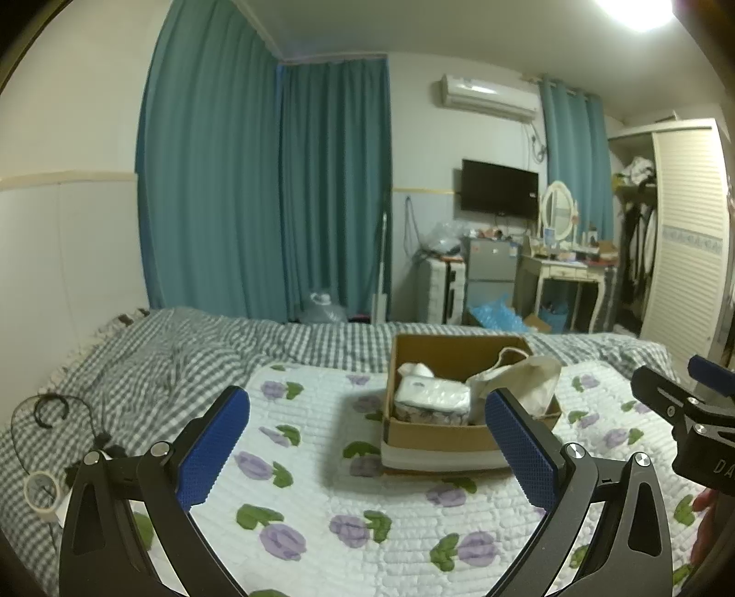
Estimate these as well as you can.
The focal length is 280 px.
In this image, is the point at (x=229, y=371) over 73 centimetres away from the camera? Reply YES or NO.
NO
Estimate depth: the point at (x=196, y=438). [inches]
Looks like 2.8 inches.
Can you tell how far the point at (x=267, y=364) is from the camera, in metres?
That's 0.520 metres.
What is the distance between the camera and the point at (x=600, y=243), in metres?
I'd say 1.813 metres.
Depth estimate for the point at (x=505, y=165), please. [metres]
The camera is 1.967 metres from the point at (x=505, y=165).
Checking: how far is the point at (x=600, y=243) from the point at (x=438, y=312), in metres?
roughly 1.680 metres
